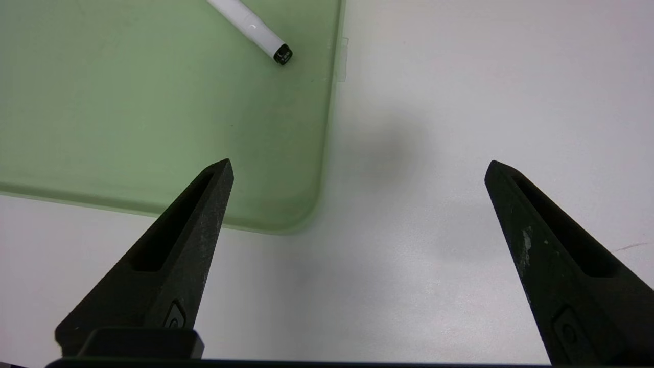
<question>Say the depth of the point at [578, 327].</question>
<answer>7.0 centimeters from the camera.</answer>
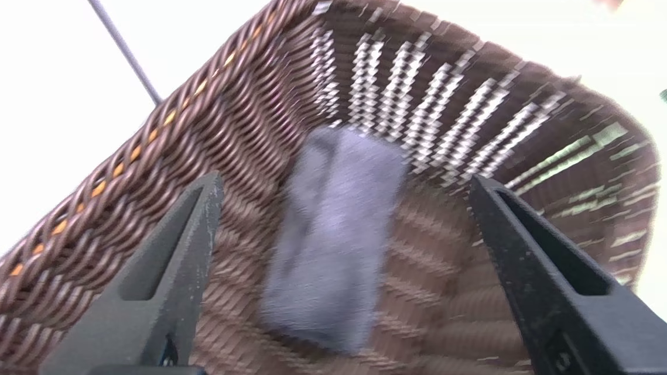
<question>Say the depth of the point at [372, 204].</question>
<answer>19.1 centimeters from the camera.</answer>
